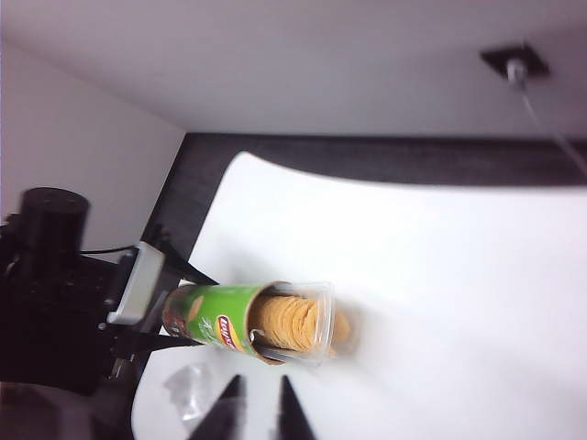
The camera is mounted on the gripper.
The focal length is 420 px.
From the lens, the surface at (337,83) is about 1.156 metres away.
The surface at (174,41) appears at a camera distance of 1.356 metres.
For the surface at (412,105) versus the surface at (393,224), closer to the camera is the surface at (393,224).
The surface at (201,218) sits 2.561 metres from the camera.
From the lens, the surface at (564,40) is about 0.614 metres away.
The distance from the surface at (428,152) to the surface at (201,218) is 1.611 metres.
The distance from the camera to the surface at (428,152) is 1.323 metres.
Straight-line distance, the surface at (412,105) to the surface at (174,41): 0.794 metres.
